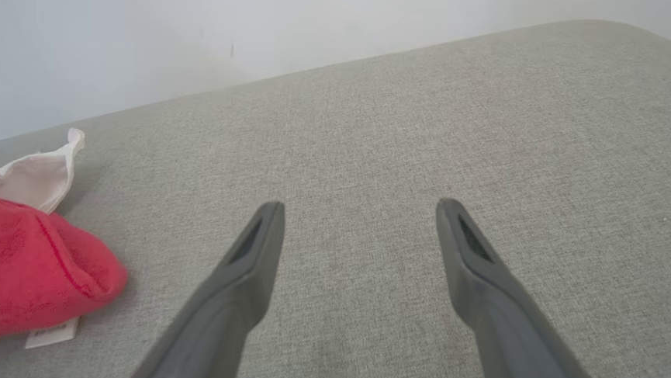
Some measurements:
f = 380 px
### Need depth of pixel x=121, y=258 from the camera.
8.9 inches

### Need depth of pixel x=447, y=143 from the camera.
9.6 inches

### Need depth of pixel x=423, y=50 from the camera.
15.9 inches

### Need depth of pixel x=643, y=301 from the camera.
5.6 inches

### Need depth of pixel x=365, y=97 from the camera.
12.7 inches

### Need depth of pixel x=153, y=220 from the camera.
9.6 inches

